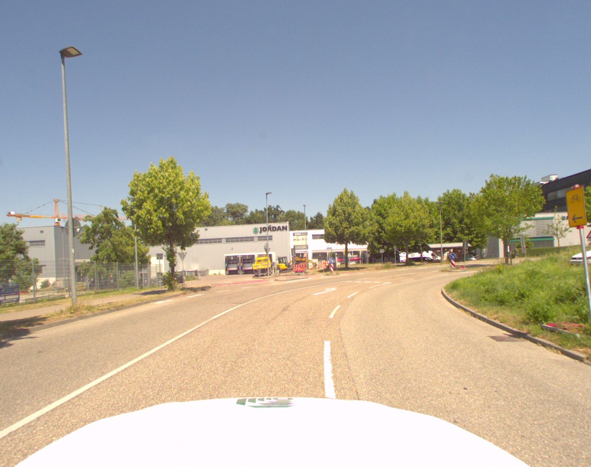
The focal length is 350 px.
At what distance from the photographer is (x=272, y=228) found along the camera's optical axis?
80.2 metres

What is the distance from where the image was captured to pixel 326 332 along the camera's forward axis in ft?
25.3

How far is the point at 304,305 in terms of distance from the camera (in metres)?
12.6

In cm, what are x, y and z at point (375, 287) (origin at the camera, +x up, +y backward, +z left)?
(-315, -2061, -451)

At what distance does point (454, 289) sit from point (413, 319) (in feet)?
23.4

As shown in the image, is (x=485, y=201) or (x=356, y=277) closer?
(x=356, y=277)

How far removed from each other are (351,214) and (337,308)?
3469cm

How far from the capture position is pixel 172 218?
58.9 feet

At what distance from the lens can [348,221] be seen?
4620cm

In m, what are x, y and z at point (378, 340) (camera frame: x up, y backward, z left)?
(-2.05, -6.84, -1.57)

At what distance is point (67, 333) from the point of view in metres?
7.53

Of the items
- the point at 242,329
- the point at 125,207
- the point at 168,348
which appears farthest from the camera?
the point at 125,207

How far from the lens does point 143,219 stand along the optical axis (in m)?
17.3

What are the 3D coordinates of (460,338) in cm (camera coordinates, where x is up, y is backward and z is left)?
(-202, -701, -316)

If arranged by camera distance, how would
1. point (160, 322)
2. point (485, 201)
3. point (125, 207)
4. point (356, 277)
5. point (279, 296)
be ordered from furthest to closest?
point (485, 201) → point (356, 277) → point (125, 207) → point (279, 296) → point (160, 322)

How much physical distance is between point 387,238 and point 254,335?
41446 mm

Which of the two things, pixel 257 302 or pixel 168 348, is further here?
pixel 257 302

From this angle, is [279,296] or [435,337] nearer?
[435,337]

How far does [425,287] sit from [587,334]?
14058 millimetres

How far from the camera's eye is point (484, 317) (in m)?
9.16

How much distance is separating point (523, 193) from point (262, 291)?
3228cm

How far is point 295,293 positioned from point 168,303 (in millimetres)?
6588

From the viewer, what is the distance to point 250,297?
52.7 feet
